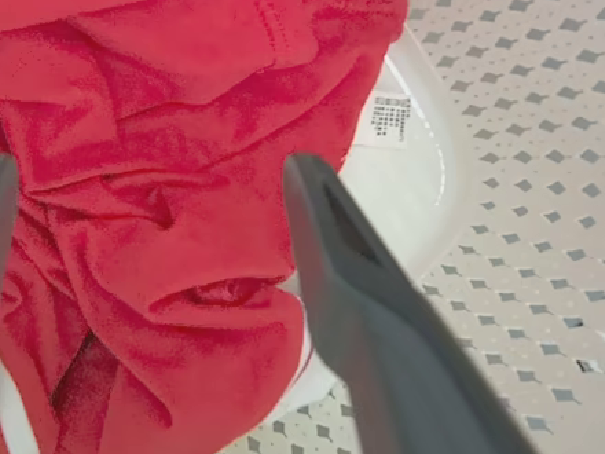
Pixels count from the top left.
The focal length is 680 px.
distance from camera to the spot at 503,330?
about 27.8 centimetres
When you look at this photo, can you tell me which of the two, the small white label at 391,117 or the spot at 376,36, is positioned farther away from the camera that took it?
the small white label at 391,117
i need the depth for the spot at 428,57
about 26.7 centimetres
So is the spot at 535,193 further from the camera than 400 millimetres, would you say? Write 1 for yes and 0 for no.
0
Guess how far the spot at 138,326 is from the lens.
about 19.9 centimetres
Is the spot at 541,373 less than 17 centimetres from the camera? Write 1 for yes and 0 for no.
0
